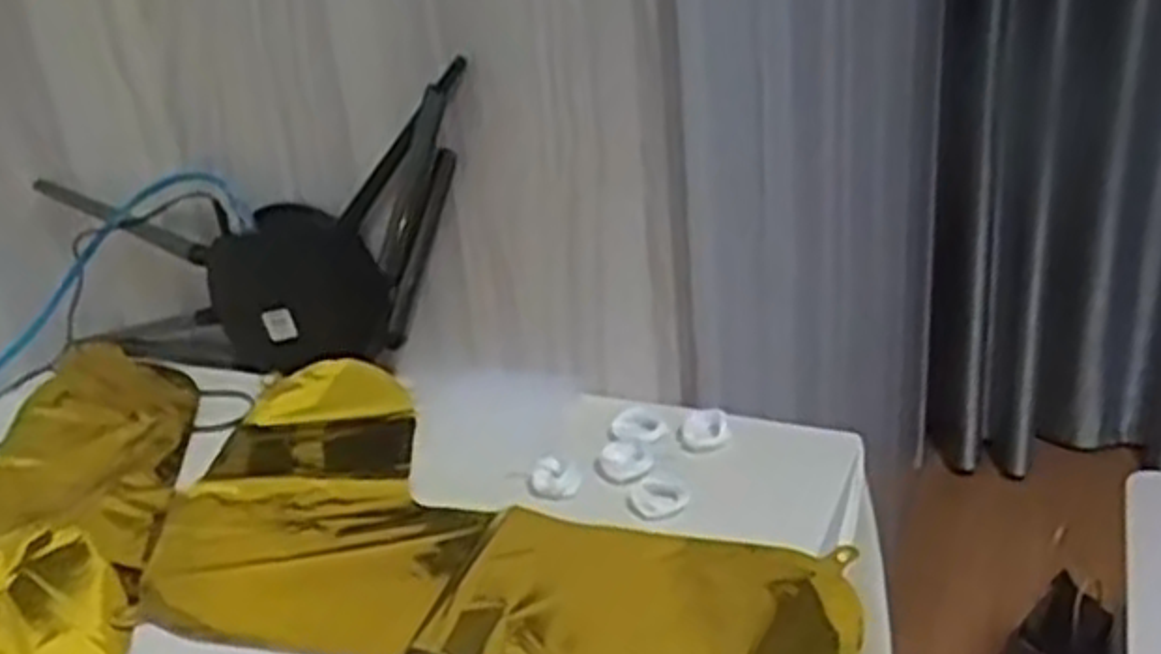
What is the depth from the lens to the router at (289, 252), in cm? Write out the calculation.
Edge pixels: (33, 187), (466, 62)
True size across the view ≈ 27.8 cm
Size in the image = √((466 − 33)² + (187 − 62)²) = 451 px
Focal length ≈ 1190 px
Distance from the camera = focal length × true size / size in the image = 1190 × 27.8 / 451 = 73.4 cm
